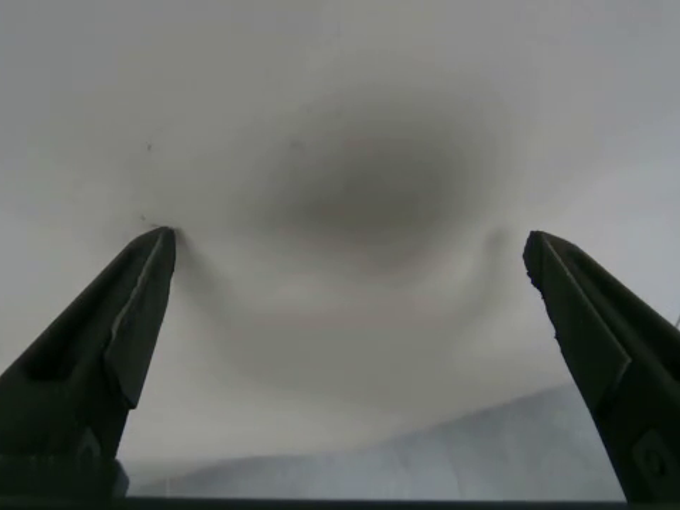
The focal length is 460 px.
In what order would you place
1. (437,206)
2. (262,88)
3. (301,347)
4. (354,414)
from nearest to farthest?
1. (262,88)
2. (437,206)
3. (301,347)
4. (354,414)

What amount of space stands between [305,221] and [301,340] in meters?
0.082

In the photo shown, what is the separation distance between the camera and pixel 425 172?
12.0cm

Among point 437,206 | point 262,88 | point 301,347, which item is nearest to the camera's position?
point 262,88

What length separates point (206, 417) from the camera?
26.2 cm

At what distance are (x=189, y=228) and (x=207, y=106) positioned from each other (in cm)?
3.9

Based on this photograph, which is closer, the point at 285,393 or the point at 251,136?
the point at 251,136

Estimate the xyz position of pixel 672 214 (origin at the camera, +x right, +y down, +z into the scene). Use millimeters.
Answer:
(115, -14, 165)

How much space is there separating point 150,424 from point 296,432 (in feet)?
0.344

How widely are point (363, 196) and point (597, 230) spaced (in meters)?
0.093

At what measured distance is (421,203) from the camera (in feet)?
0.430

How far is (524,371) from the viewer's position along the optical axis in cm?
29.2

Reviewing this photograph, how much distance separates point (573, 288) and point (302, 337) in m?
0.112

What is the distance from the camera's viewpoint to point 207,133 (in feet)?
0.321

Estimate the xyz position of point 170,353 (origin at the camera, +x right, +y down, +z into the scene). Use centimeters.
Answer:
(-6.9, 4.0, 18.5)

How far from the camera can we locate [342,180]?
0.116 m

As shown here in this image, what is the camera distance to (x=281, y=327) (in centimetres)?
18.2

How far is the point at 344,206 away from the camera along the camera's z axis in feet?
0.412

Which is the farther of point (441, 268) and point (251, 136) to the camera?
point (441, 268)

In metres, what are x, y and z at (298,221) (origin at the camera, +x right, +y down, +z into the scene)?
(-0.012, -0.009, 0.127)

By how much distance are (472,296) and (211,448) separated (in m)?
0.228

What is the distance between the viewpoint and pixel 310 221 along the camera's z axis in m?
0.128

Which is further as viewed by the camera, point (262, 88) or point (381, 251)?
point (381, 251)
